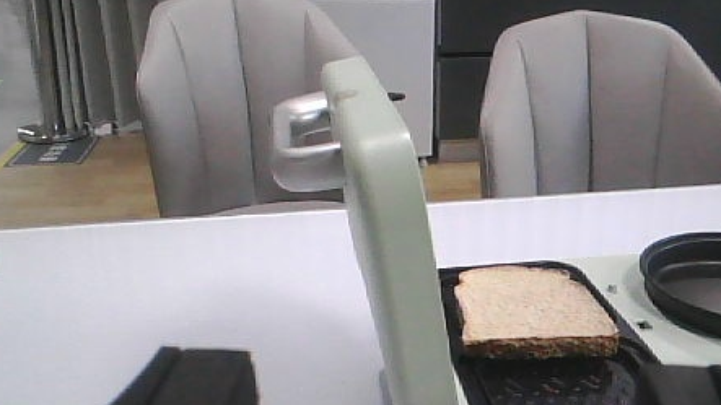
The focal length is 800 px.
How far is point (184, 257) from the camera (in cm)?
81.6
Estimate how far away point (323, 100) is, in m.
0.516
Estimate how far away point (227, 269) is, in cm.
79.4
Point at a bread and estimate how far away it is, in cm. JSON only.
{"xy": [523, 313], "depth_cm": 56.0}
